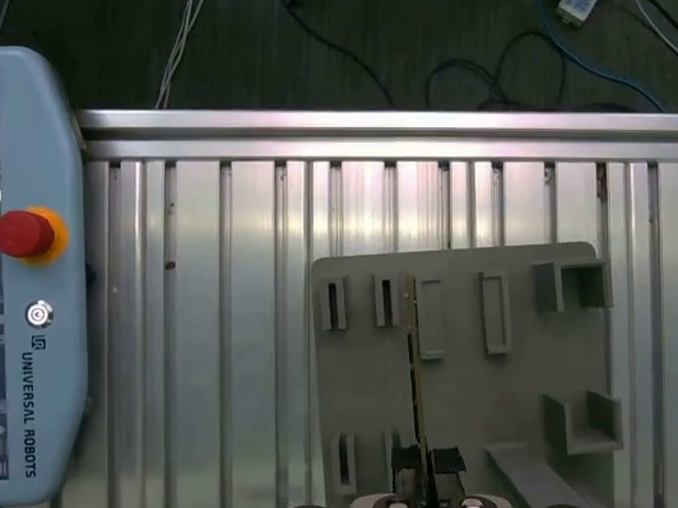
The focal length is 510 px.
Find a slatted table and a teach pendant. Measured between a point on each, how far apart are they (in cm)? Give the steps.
Slatted table: at (218, 348), depth ≈ 36.0 cm
Teach pendant: at (32, 296), depth ≈ 31.7 cm
Gap in the image plane ≈ 11.1 cm
Depth gap = 36.0 - 31.7 = 4.3 cm
Total distance = sqrt(gap in the image plane^2 + depth gap^2) = sqrt(11.1^2 + 4.3^2) = 11.9 cm
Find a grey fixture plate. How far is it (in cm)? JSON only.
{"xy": [523, 386], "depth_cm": 36.1}
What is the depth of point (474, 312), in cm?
36.1
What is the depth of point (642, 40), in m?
1.255
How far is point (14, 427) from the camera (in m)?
0.315
